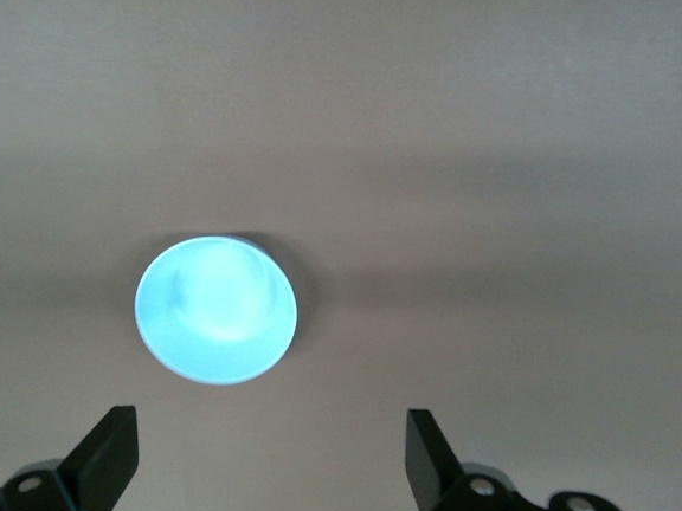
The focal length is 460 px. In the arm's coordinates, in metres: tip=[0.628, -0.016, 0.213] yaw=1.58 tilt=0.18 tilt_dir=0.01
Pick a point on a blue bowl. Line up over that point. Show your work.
Blue bowl: pixel (214, 301)
Where the gripper would land: (289, 250)
Offset right in the picture ~ -0.063 m
Offset up in the picture ~ -0.043 m
Picture right, in the arm's axes = (cos(yaw), sin(yaw)) = (cos(1.58), sin(1.58)) = (-0.009, 1.000)
Picture up, in the arm's axes = (-sin(yaw), cos(yaw)) = (-1.000, -0.009)
Move = offset right * picture right + offset up * picture up = -0.063 * (-0.009, 1.000) + (-0.043) * (-1.000, -0.009) = (0.044, -0.063) m
Target = tip + move = (0.628, -0.016) + (0.044, -0.063) = (0.672, -0.079) m
Distance to move = sqrt(0.044**2 + (-0.063)**2) = 0.077 m
Lined up before moving (within 0.02 m)? 0.077 >= 0.02, so no
